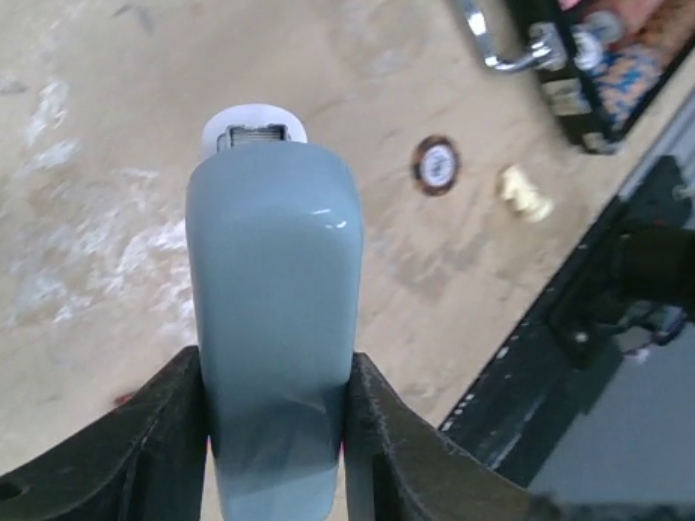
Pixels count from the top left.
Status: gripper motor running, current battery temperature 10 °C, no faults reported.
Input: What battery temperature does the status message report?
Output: 10 °C
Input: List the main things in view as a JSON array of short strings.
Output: ["blue-grey stapler", "dark gripper fingers", "small round object with a dark rim and pale center", "small cream-colored piece", "black-edged container with a metal handle", "worn beige surface", "black equipment at the edge of the surface"]
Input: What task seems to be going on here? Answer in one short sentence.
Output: The gripper seems to be picking up or moving a stapler over a worn surface.
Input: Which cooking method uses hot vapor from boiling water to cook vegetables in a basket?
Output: Steaming
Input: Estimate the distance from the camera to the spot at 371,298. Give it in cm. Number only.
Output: 41.7
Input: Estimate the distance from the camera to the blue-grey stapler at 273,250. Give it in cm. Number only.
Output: 9.7
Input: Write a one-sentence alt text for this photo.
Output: A gripper with dark fingers holds a glossy blue-grey object above a worn, beige surface.
